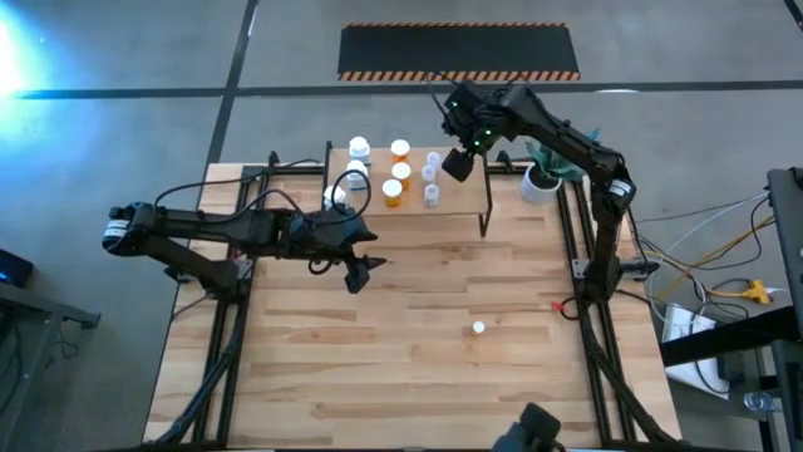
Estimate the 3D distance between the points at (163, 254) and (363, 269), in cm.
38.9
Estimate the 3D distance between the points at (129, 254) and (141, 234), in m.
0.07
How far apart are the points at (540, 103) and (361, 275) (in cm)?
43.6
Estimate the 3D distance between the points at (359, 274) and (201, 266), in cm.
37.8
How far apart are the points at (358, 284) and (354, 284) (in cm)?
0.8
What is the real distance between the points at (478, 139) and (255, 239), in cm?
47.5
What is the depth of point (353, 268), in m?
0.73
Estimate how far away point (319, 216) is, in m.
0.65
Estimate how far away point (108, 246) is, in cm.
69.7
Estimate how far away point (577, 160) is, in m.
0.70
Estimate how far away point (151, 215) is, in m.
0.66
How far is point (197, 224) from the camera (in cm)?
66.1
